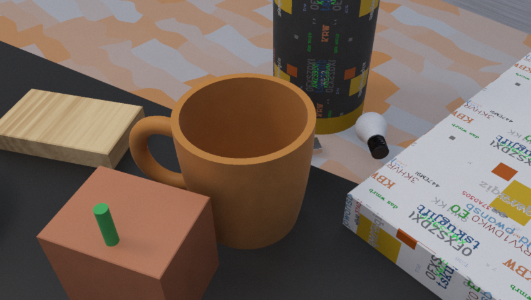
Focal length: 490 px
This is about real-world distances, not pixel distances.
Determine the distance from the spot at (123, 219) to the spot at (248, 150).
~11 centimeters
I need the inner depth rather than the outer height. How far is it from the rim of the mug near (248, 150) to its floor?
~7 centimeters
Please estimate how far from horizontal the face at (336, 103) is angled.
~90 degrees
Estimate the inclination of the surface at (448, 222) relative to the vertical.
~90 degrees
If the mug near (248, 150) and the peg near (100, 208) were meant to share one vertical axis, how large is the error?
~9 centimeters
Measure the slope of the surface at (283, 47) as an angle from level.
~90 degrees
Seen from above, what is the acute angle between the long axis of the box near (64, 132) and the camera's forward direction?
~75 degrees
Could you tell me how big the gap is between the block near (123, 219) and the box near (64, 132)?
~5 centimeters
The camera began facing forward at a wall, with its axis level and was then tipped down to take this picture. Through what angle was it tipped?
~43 degrees
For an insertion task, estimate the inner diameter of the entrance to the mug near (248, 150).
~7 centimeters
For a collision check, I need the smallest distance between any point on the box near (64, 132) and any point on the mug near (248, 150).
~4 centimeters
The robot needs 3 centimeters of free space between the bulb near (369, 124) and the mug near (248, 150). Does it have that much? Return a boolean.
True
